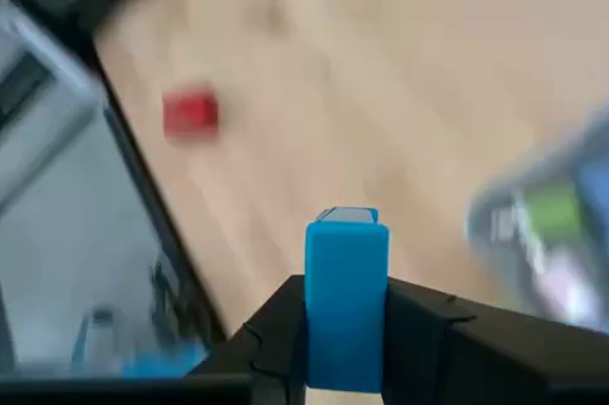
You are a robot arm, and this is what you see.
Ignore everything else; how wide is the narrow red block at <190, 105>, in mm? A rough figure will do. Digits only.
60
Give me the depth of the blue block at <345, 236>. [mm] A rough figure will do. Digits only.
80
